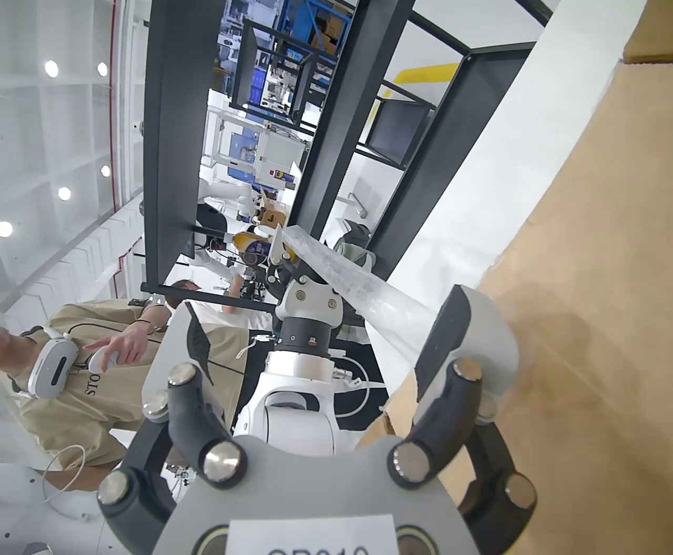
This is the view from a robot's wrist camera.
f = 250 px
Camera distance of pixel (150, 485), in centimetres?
It's 6.6 cm away.
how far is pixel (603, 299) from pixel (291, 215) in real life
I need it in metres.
About 0.820 m, straight-line.
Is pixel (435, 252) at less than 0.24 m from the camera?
No.
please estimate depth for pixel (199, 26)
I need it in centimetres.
45.8 cm or so.
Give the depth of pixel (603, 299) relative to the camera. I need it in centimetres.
Estimated at 9.0 cm.
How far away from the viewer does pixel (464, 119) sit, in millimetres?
It's about 676 mm away.
